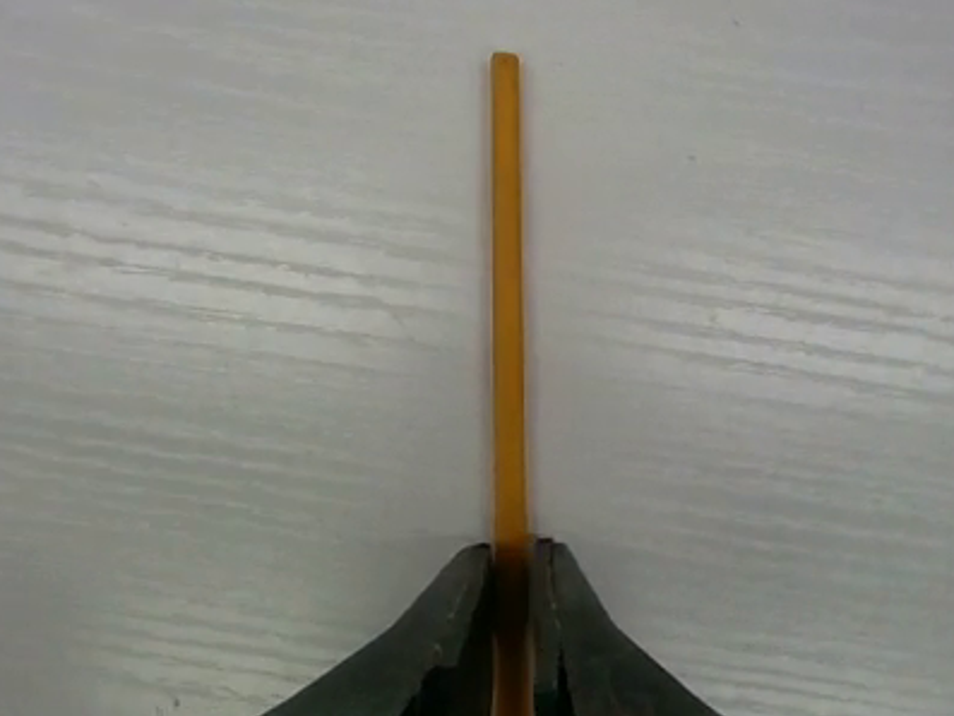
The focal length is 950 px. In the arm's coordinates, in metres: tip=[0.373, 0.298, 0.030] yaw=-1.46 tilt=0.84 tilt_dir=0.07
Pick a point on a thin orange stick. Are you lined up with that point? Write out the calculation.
Thin orange stick: pixel (513, 527)
Spot straight below the gripper: (514, 566)
Gap right in the image ≈ 0.000 m
Gap up in the image ≈ 0.007 m
Image right, in the arm's axes = (cos(yaw), sin(yaw)) = (cos(-1.46), sin(-1.46)) = (0.111, -0.994)
Image up, in the arm's axes = (-sin(yaw), cos(yaw)) = (0.994, 0.111)
Move = gap right * image right + gap up * image up = 0.000 * (0.111, -0.994) + 0.007 * (0.994, 0.111) = (0.007, 0.001) m
New position = tip + move = (0.373, 0.298) + (0.007, 0.001) = (0.380, 0.299) m
Distance to move = sqrt(0.007^2 + 0.001^2) = 0.007 m
Lined up (within 0.02 m)? 0.007 < 0.02, so yes
